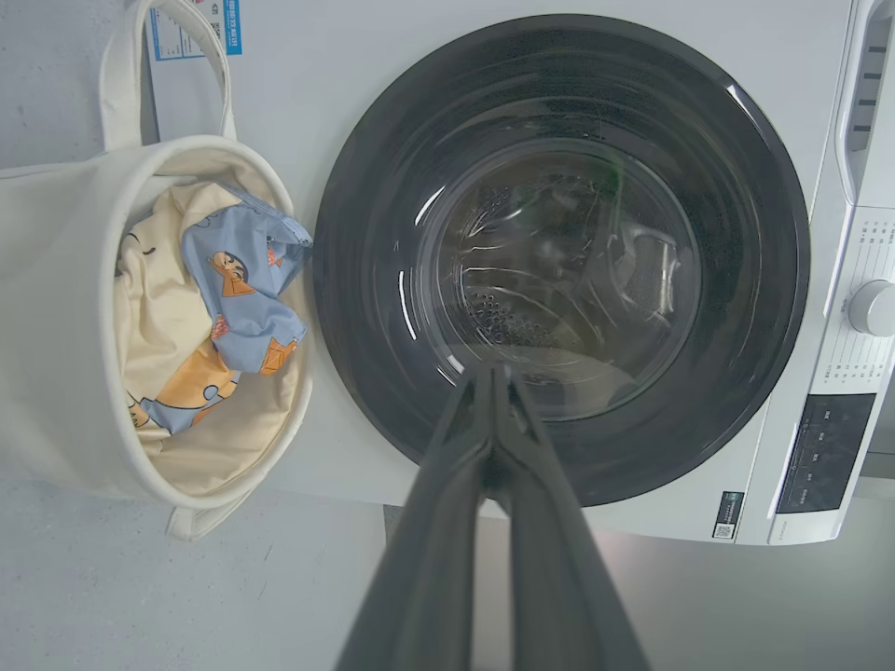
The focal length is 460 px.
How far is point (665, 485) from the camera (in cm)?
50.2
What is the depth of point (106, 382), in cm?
28.4
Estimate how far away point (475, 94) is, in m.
0.422
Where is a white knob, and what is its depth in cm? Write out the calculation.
Pixel: (876, 308)
Edges: (870, 333), (884, 280)
Span in the image = sqrt((884 - 870)**2 + (333 - 280)**2) = 55 px
Physical span ~ 5.4 cm
Depth = focal length * physical span / span in the image = 460 * 5.4 / 55 = 45.2 cm
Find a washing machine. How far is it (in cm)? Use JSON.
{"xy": [615, 184], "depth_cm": 47.3}
